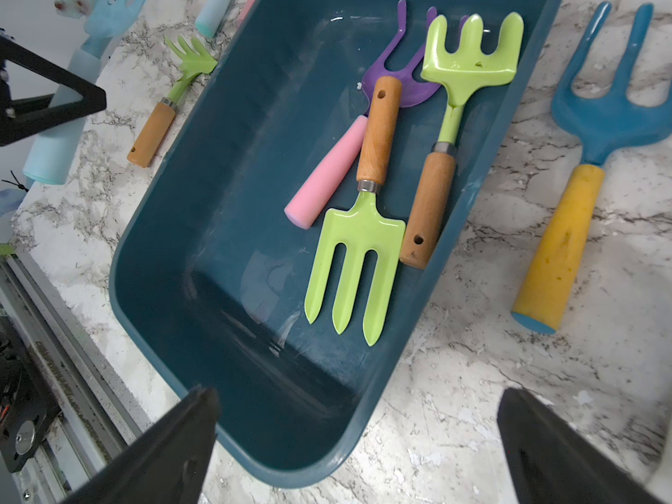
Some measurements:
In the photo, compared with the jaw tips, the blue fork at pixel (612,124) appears higher.
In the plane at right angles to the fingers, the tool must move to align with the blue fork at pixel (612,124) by 6.6 inches right and 2.3 inches up.
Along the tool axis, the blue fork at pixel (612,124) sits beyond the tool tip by 5.8 inches.
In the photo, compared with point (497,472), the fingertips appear higher.
